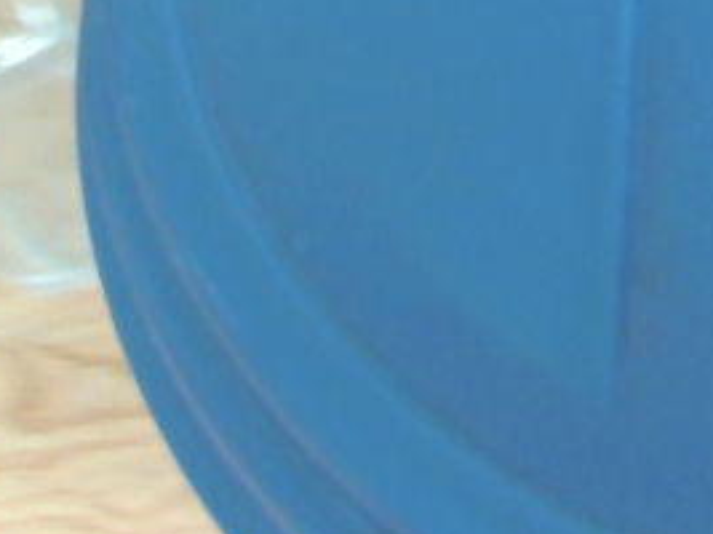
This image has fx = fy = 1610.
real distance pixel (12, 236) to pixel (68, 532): 68 mm.
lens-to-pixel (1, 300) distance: 385 mm.
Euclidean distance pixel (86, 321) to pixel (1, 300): 20 mm.
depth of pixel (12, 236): 378 mm.
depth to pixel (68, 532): 368 mm.
